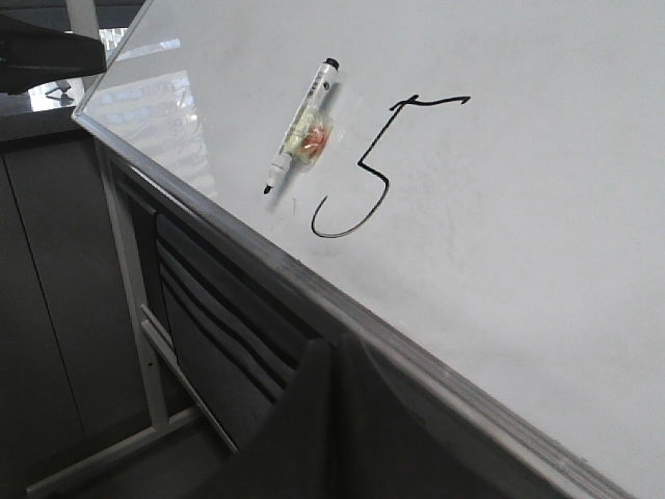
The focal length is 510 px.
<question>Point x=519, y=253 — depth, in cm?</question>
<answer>Roughly 30.5 centimetres from the viewpoint.</answer>
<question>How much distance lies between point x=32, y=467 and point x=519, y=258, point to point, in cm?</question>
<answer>It's about 125.3 centimetres.</answer>
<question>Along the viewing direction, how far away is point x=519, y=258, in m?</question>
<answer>Roughly 0.304 metres from the viewpoint.</answer>
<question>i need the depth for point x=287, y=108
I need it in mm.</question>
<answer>Somewhere near 504 millimetres.</answer>
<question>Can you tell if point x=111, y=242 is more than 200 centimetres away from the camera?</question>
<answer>nope</answer>
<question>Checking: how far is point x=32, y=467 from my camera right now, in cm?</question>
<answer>Point x=32, y=467 sits about 114.3 centimetres away.</answer>
